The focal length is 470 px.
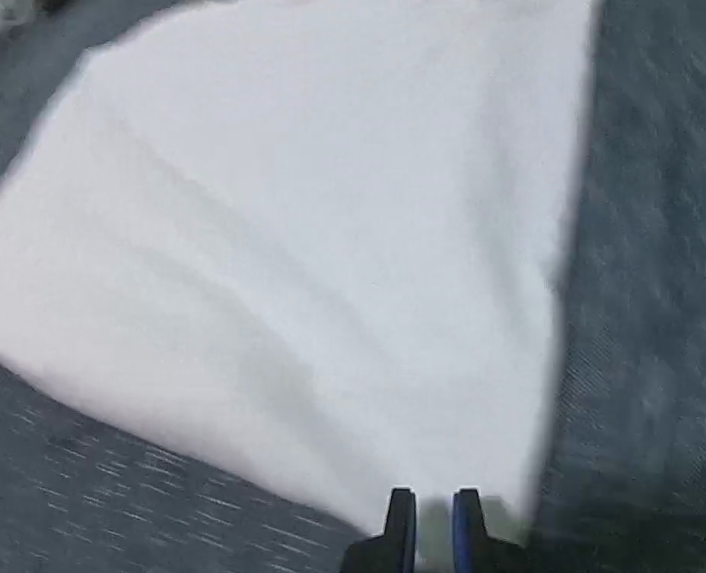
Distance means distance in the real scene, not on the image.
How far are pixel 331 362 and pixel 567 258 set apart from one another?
0.307 ft

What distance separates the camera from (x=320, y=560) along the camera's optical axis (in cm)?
13.0

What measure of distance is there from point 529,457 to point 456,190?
0.109 m

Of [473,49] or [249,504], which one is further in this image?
[473,49]

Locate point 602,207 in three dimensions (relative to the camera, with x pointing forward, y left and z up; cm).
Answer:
(16.5, -9.6, 3.5)

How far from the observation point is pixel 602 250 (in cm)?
15.6

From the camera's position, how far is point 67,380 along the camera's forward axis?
0.695ft

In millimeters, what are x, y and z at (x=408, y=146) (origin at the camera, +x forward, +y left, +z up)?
(206, -23, 65)

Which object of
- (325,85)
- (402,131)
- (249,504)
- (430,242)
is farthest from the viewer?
(325,85)

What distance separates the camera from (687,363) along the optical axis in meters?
0.125

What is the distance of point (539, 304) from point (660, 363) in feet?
0.155

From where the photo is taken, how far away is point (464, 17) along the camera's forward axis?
24.4 cm

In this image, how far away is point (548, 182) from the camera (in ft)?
0.582

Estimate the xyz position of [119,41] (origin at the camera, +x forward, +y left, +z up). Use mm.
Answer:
(415, 261, 279)

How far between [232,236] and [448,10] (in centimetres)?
18.9

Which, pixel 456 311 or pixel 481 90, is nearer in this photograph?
pixel 456 311

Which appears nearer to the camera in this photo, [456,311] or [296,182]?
[456,311]

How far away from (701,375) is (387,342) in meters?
0.110

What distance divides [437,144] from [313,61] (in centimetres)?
11.6

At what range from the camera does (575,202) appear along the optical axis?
6.67 inches

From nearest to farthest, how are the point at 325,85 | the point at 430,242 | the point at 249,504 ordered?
1. the point at 249,504
2. the point at 430,242
3. the point at 325,85

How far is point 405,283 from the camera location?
6.72 inches

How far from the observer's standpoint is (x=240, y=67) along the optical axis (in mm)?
291
